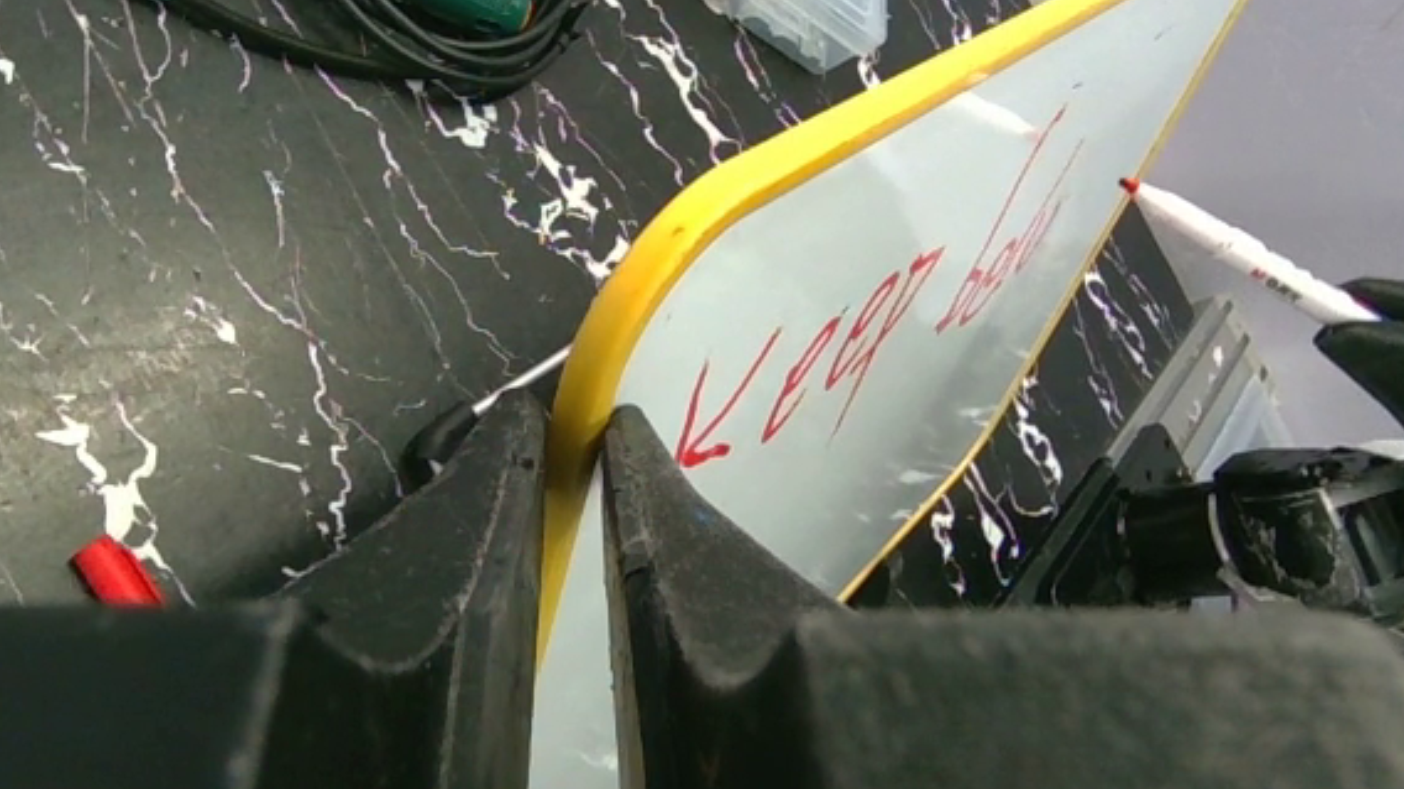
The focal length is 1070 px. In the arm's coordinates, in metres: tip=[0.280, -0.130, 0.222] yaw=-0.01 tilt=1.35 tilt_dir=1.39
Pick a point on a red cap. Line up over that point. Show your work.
Red cap: at (107, 562)
Spot straight below the gripper: (569, 414)
Offset right in the image ≈ -0.010 m
Offset up in the image ≈ 0.004 m
Image right, in the arm's axes = (cos(yaw), sin(yaw)) = (cos(-0.01), sin(-0.01)) = (1.000, -0.010)
Image up, in the arm's axes = (-sin(yaw), cos(yaw)) = (0.010, 1.000)
Move = offset right × image right + offset up × image up = -0.010 × (1.000, -0.010) + 0.004 × (0.010, 1.000) = (-0.010, 0.004) m
Goal = tip + move = (0.280, -0.130) + (-0.010, 0.004) = (0.270, -0.126) m
Length of the move = √((-0.010)² + 0.004²) = 0.011 m
Lined up before moving (within 0.02 m)? 0.011 < 0.02, so yes
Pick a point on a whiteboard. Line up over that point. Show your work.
Whiteboard: at (826, 307)
Spot straight below the gripper: (569, 414)
Offset right in the image ≈ 0.057 m
Offset up in the image ≈ 0.030 m
Image right, in the arm's axes = (cos(yaw), sin(yaw)) = (cos(-0.01), sin(-0.01)) = (1.000, -0.010)
Image up, in the arm's axes = (-sin(yaw), cos(yaw)) = (0.010, 1.000)
Move = offset right × image right + offset up × image up = 0.057 × (1.000, -0.010) + 0.030 × (0.010, 1.000) = (0.057, 0.029) m
Goal = tip + move = (0.280, -0.130) + (0.057, 0.029) = (0.337, -0.101) m
Length of the move = √(0.057² + 0.029²) = 0.064 m
Lined up before moving (within 0.02 m)? 0.064 ≥ 0.02, so no
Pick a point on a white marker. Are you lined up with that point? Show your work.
White marker: at (1316, 295)
Spot straight below the gripper: (569, 414)
Offset right in the image ≈ 0.239 m
Offset up in the image ≈ 0.072 m
Image right, in the arm's axes = (cos(yaw), sin(yaw)) = (cos(-0.01), sin(-0.01)) = (1.000, -0.010)
Image up, in the arm's axes = (-sin(yaw), cos(yaw)) = (0.010, 1.000)
Move = offset right × image right + offset up × image up = 0.239 × (1.000, -0.010) + 0.072 × (0.010, 1.000) = (0.240, 0.070) m
Goal = tip + move = (0.280, -0.130) + (0.240, 0.070) = (0.520, -0.060) m
Length of the move = √(0.240² + 0.070²) = 0.250 m
Lined up (within 0.02 m)? 0.250 ≥ 0.02, so no
